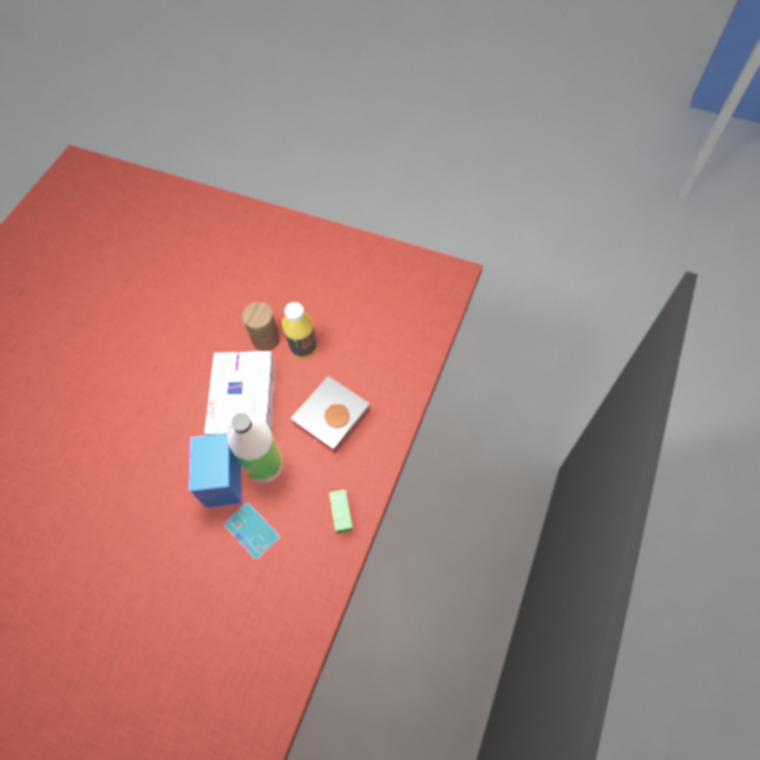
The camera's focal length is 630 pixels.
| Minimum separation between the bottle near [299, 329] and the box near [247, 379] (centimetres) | 3.8 cm |
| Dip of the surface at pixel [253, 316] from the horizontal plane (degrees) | 1 degree |
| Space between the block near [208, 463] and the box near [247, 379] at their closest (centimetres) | 1.7 cm |
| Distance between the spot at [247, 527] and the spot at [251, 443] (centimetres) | 17.8 cm |
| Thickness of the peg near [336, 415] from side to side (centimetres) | 4.6 cm |
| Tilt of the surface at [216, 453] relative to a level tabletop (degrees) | 0 degrees |
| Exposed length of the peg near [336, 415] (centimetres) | 0.7 cm |
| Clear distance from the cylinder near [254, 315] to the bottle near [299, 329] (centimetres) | 2.3 cm |
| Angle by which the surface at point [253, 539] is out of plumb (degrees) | 90 degrees |
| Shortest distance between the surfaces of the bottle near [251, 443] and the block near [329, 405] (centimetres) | 5.4 cm |
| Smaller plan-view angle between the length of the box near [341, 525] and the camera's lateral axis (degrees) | 79 degrees |
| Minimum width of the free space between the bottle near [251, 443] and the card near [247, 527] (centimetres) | 3.9 cm |
